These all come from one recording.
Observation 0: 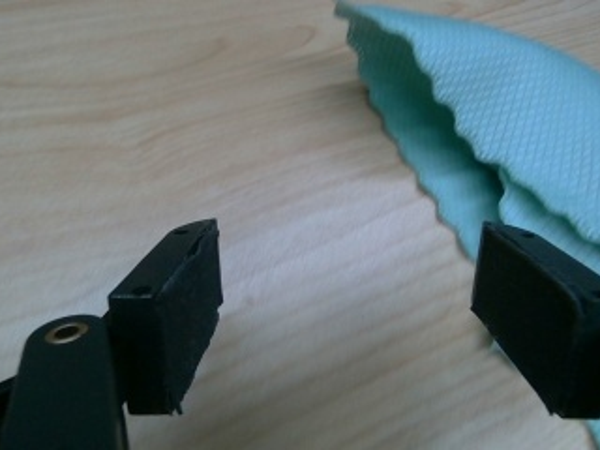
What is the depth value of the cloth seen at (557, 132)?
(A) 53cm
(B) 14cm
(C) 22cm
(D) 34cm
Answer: (B) 14cm
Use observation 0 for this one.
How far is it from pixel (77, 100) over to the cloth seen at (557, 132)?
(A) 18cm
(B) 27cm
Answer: (A) 18cm
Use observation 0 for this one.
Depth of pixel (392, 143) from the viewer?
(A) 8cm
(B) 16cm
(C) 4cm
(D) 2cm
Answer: (B) 16cm
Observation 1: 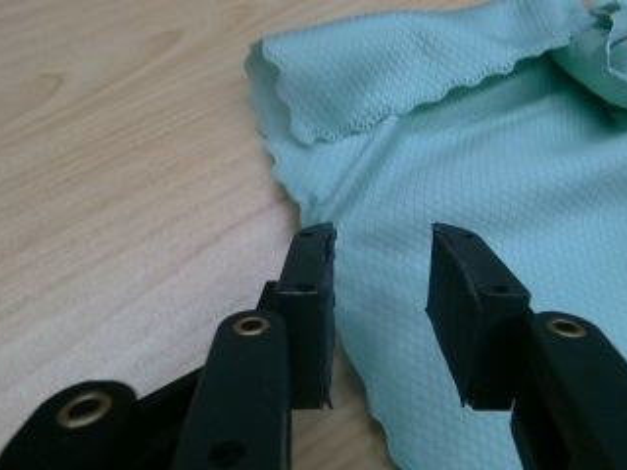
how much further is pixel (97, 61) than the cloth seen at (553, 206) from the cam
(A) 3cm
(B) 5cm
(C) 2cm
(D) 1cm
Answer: (A) 3cm
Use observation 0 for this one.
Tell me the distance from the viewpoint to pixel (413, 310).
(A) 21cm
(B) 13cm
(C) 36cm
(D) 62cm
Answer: (B) 13cm
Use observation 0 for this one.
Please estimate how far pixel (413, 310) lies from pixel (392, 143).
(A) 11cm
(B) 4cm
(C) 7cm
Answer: (C) 7cm
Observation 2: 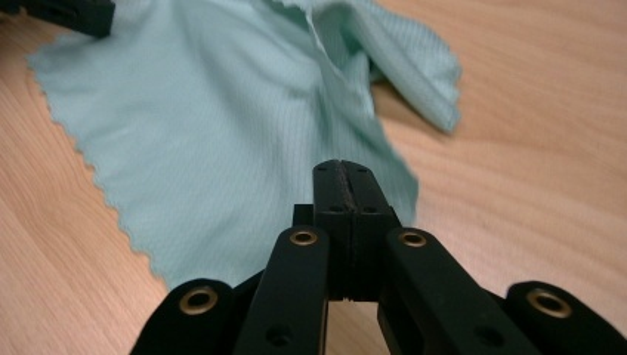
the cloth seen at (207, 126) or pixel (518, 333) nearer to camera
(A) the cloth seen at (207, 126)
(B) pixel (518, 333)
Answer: (B) pixel (518, 333)
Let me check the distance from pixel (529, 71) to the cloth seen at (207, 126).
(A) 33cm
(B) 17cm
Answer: (B) 17cm
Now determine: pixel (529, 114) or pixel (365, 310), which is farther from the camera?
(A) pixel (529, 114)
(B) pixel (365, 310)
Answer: (A) pixel (529, 114)
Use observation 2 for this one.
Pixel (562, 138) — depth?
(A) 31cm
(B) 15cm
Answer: (B) 15cm
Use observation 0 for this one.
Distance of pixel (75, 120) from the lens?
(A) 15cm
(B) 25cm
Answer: (A) 15cm
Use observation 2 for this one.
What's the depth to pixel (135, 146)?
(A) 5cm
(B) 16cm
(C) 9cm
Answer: (B) 16cm
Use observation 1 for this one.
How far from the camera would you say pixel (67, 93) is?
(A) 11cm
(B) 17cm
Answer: (B) 17cm
